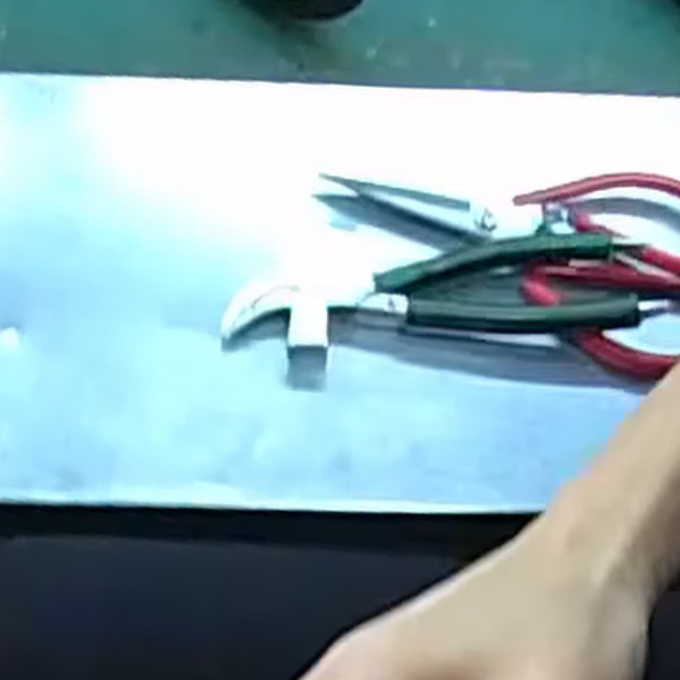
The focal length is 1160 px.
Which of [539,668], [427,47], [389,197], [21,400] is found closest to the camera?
[539,668]

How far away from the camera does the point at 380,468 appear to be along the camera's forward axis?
0.503 m

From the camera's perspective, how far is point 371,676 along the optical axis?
301mm

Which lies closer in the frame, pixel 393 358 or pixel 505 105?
pixel 393 358

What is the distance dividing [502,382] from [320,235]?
109 mm

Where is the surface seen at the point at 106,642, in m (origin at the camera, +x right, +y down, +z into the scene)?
(-0.098, 0.125, 0.502)

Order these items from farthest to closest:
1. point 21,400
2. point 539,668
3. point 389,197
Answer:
point 389,197
point 21,400
point 539,668

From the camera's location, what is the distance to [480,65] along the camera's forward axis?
655mm

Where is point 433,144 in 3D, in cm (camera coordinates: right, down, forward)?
(4.8, -9.9, 58.2)

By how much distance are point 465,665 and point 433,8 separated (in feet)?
1.575

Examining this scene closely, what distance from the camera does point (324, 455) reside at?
0.503 metres

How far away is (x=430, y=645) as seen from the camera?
0.302 m

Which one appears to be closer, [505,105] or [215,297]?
[215,297]

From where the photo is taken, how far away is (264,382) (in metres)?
0.519

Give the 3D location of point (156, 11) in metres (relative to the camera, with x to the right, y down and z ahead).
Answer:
(-0.107, -0.192, 0.657)

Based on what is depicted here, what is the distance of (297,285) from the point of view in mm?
541

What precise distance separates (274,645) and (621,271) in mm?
230

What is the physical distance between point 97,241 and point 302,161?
0.354 ft

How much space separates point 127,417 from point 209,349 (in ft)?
0.156

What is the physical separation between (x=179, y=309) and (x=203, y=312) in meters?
0.011

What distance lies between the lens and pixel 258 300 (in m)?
0.539

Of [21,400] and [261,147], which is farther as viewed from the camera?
[261,147]

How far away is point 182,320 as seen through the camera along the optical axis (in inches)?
20.89
